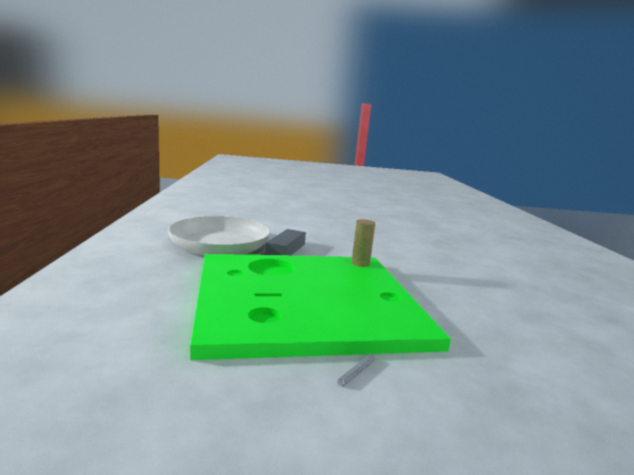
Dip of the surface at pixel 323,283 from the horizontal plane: 0 deg
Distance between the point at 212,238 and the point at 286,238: 111 millimetres
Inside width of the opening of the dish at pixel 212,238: 135 millimetres
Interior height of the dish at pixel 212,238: 20 millimetres
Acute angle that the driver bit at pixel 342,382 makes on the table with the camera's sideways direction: 53 deg
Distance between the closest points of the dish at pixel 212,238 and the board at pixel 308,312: 10 millimetres
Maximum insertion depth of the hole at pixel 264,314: 7 millimetres
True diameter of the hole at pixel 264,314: 30 millimetres
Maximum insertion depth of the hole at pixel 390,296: 4 millimetres
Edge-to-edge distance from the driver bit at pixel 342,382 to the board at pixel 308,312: 6 millimetres
